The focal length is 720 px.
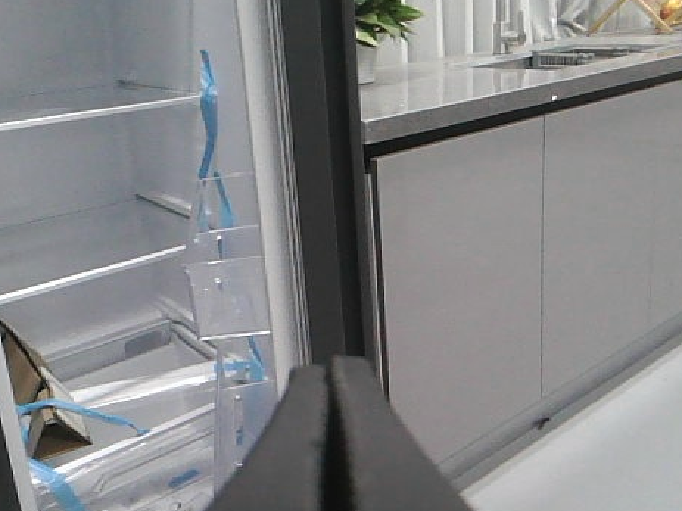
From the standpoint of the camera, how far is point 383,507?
0.249 feet

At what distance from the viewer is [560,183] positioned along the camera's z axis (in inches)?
60.91

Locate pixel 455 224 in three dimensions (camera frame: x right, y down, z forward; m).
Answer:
(0.216, -0.059, 1.357)

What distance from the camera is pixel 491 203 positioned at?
1413 millimetres

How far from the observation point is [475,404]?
146.3cm

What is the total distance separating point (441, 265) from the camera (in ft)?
4.422

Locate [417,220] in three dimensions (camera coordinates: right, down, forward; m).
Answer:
(0.137, -0.064, 1.291)

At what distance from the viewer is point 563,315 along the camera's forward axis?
1647 mm

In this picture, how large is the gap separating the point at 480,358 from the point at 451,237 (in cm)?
26.9

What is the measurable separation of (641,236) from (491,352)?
599mm

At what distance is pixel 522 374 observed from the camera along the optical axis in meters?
1.559

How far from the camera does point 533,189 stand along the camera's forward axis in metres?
1.487

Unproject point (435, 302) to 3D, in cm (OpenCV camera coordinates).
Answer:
(17.5, 8.7, 134.9)

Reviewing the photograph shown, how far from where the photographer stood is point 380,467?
83 mm

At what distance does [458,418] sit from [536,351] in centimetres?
27.2
